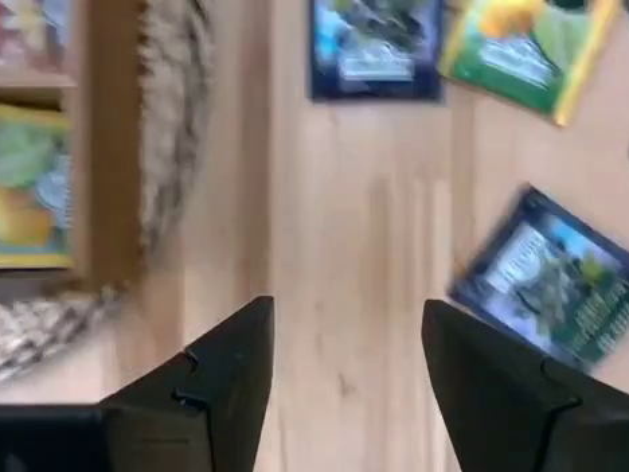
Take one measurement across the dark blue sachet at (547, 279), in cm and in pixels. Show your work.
Real size ≈ 7.8 cm
Edges: (488, 240), (626, 331)
Apparent size = sqrt((626 - 488)^2 + (331 - 240)^2) = 165 px
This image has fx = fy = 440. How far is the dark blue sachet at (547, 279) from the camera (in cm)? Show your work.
Distance = focal length * real size / apparent size = 440 * 7.8 / 165 = 20.8 cm
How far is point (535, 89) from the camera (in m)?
0.20
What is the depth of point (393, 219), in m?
0.21
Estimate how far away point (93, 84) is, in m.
0.17
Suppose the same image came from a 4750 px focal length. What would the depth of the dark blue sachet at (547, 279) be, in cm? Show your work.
Distance = focal length * real size / apparent size = 4750 * 7.8 / 165 = 224.5 cm
